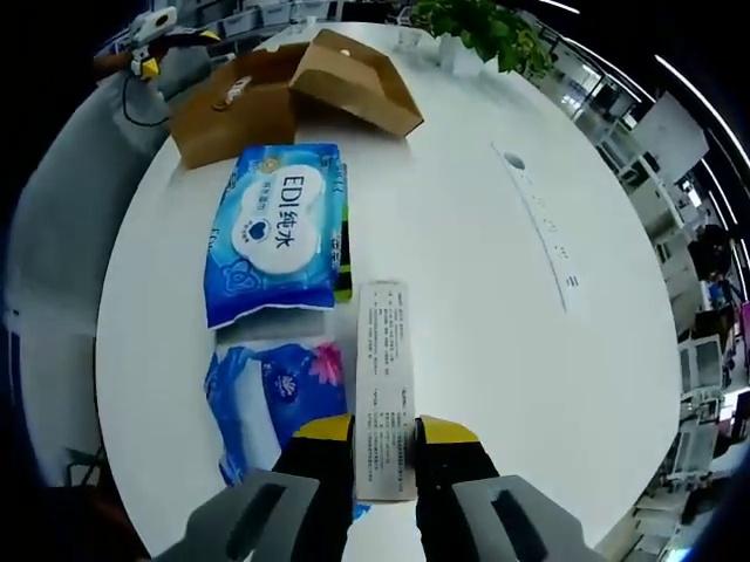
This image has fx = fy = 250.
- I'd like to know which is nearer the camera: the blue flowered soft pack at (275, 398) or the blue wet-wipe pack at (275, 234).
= blue flowered soft pack
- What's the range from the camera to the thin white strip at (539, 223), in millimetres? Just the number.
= 278
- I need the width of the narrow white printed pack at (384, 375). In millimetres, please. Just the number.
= 27
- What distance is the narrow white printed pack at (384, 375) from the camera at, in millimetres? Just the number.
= 116
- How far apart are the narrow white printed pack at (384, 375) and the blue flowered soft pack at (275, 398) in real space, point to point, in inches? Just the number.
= 2.4
